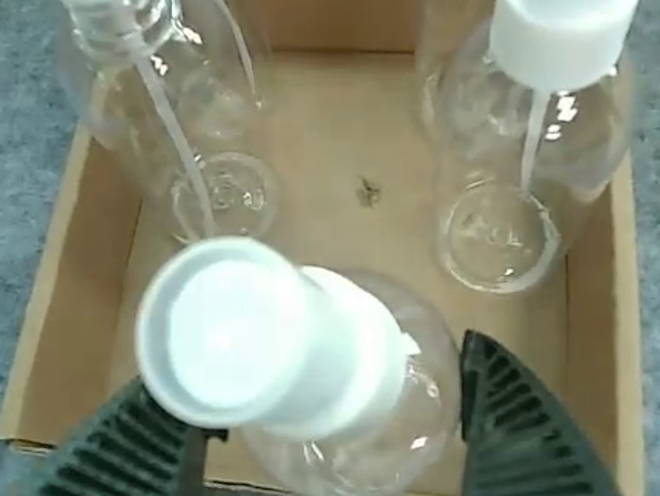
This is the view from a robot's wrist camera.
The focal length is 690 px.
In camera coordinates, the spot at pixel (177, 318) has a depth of 7.9 centimeters.
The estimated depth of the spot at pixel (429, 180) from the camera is 22.7 centimeters.
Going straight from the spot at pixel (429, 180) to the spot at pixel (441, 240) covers 2.5 centimeters.
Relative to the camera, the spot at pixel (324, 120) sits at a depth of 23.9 centimeters.
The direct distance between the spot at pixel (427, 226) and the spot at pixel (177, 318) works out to 15.1 centimeters.
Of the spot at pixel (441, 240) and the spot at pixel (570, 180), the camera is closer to the spot at pixel (570, 180).
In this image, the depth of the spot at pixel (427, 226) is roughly 22.1 centimeters.
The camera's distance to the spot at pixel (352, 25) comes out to 23.4 centimeters.
